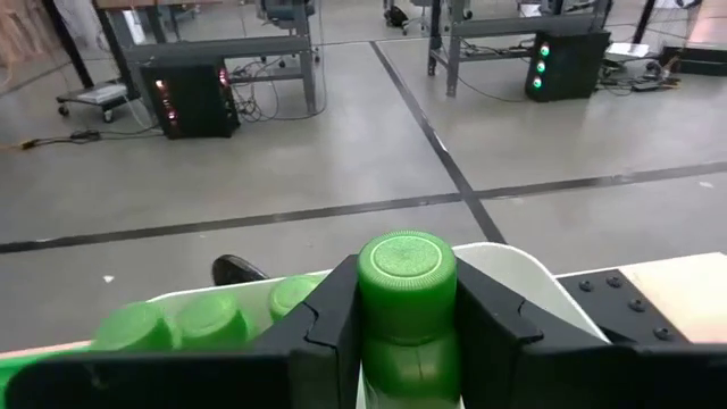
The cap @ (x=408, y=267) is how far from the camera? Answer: Around 8.0 centimeters
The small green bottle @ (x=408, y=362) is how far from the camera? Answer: Around 8.1 centimeters
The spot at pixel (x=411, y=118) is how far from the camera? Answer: Around 271.0 centimeters
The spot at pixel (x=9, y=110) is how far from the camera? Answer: Around 296.8 centimeters
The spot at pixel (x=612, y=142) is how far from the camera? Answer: Around 231.6 centimeters
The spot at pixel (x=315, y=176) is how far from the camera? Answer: Around 207.9 centimeters
